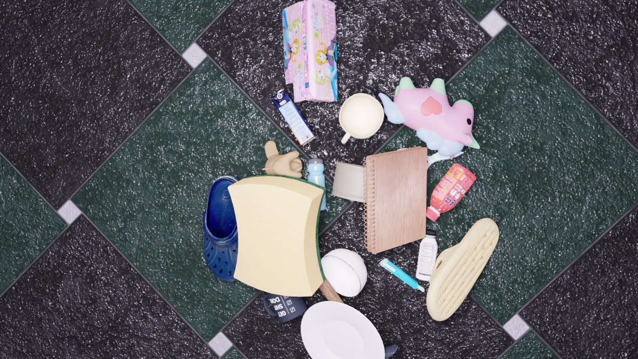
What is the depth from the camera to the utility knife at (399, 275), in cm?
107.8
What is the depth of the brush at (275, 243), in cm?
99.2
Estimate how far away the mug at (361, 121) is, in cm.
103.2
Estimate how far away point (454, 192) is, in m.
1.010
